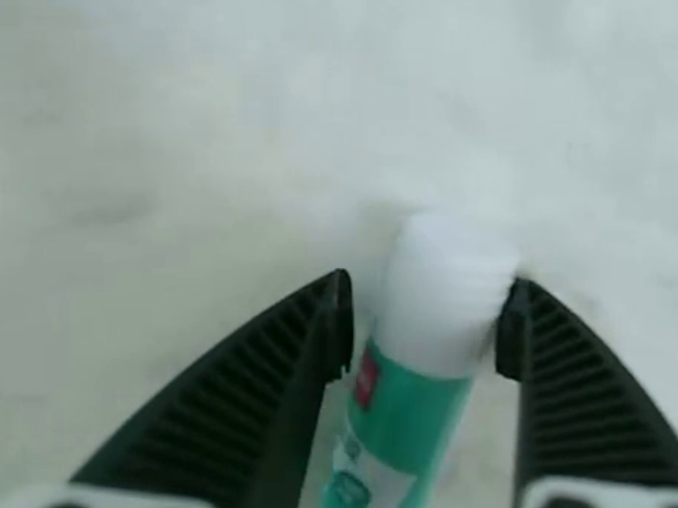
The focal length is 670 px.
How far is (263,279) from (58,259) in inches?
1.73

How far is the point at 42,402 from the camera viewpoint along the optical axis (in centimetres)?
15.4

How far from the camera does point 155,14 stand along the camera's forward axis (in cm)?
12.2

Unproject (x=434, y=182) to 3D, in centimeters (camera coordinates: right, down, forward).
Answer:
(1.7, -1.3, 11.8)

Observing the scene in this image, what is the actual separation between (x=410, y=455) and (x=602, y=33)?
0.080 metres

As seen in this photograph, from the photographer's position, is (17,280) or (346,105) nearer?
(346,105)

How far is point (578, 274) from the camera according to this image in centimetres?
11.6

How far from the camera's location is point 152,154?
0.130m

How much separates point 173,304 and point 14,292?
0.115 ft

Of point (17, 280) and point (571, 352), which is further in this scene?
point (17, 280)

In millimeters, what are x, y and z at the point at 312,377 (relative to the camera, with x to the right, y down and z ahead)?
(-4, 21, 115)

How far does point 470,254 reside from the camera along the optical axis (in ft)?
0.379

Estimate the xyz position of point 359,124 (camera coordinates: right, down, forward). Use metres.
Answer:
(0.004, -0.023, 0.117)

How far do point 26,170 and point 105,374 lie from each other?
45 millimetres

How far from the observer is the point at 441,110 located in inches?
4.44

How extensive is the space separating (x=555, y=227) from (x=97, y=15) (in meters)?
0.090

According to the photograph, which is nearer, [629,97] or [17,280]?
[629,97]

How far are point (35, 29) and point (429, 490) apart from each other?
0.372 feet

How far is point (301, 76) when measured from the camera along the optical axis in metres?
0.118

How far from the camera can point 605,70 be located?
105 mm

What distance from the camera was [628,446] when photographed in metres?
0.086
